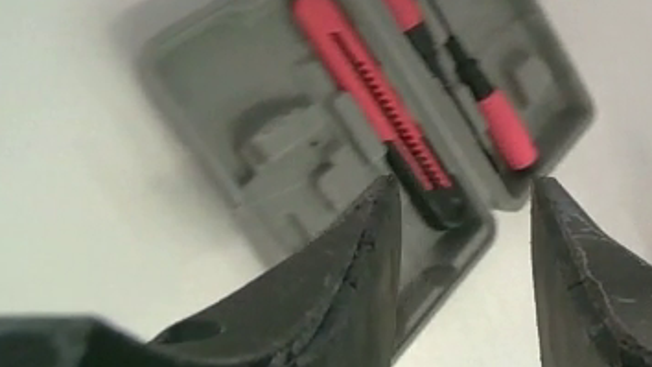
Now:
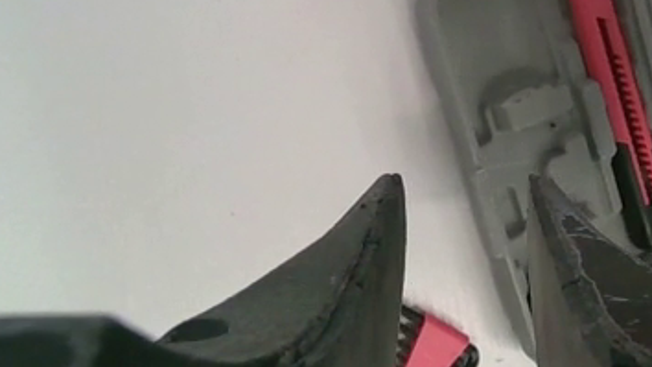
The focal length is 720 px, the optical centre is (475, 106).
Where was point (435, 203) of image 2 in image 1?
[220, 251]
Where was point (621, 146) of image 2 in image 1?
[389, 144]
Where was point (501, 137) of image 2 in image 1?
[265, 169]
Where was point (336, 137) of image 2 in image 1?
[88, 219]
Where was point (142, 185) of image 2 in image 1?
out of view
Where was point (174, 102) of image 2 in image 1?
out of view
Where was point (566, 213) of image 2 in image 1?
on the gripper
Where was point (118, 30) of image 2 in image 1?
out of view
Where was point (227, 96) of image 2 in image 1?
out of view
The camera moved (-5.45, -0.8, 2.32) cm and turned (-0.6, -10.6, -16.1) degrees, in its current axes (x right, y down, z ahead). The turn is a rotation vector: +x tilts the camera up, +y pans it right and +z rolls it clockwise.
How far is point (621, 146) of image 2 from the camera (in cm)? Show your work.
Same point in image 1: (389, 144)
Lens distortion: small
With the camera's turn undone = (389, 144) rotated by (0.6, 10.6, 16.1) degrees = (515, 130)
Disparity in x = 515 - 621 = -106 px
Pixels from centre = 515 - 475 = 40 px
Depth = (focal length * move right - pixels from centre * move ahead) / disparity = (720 * (-5.45) - 40 * 2.32) / (-106) = (-3924 - 92.8) / (-106) = -4016.8 / (-106) = 37.9 cm
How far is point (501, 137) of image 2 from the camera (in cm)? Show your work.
Same point in image 1: (265, 169)
Lens distortion: small
With the camera's turn undone = (265, 169) rotated by (0.6, 10.6, 16.1) degrees = (394, 119)
Disparity in x = 394 - 501 = -107 px
Pixels from centre = 394 - 475 = -81 px
Depth = (focal length * move right - pixels from centre * move ahead) / disparity = (720 * (-5.45) - (-81) * 2.32) / (-107) = (-3924 - (-187.92)) / (-107) = -3736.08 / (-107) = 34.9 cm
